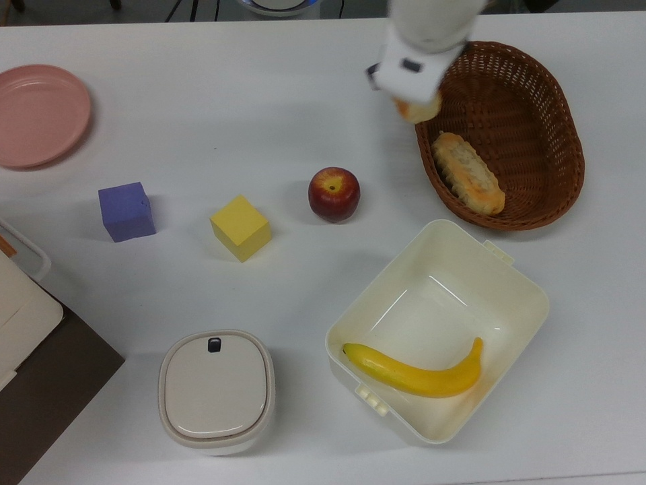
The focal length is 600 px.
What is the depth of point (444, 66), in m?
0.60
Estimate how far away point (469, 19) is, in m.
0.53
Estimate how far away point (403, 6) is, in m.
0.54
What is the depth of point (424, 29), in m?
0.56
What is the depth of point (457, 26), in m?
0.54
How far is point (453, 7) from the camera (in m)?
0.50
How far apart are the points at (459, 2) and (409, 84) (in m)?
0.12
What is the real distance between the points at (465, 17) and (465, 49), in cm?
21.2
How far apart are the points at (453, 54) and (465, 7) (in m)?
0.10
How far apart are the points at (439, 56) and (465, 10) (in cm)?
8.9
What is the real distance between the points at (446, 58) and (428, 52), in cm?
1.9
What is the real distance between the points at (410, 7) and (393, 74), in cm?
8.9
